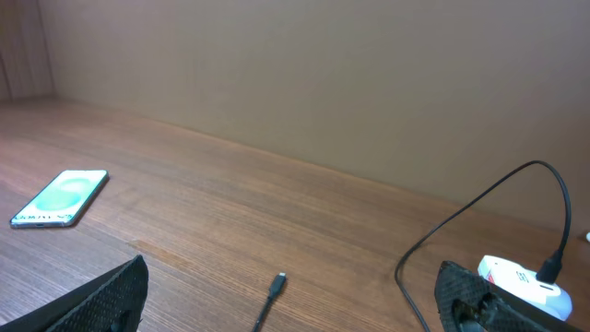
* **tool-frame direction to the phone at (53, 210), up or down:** down
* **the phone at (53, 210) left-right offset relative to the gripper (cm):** left 31.5
